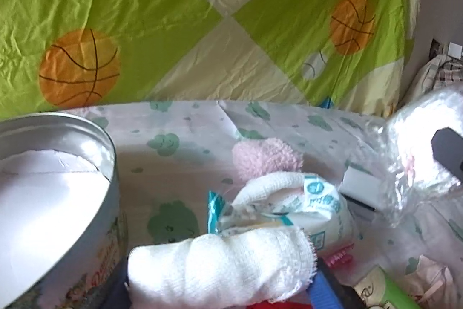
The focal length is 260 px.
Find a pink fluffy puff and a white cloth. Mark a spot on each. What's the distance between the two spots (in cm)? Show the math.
Pink fluffy puff: pixel (255, 157), depth ≈ 26.4 cm
White cloth: pixel (211, 271), depth ≈ 9.3 cm
Offset in the image plane ≈ 7.6 cm
Depth offset = 26.4 - 9.3 = 17.1 cm
Distance = √(offset in the image plane² + depth offset²) = √(7.6² + 17.1²) = 18.7 cm
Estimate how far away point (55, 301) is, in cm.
10.2
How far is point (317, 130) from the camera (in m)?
0.433
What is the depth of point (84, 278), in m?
0.124
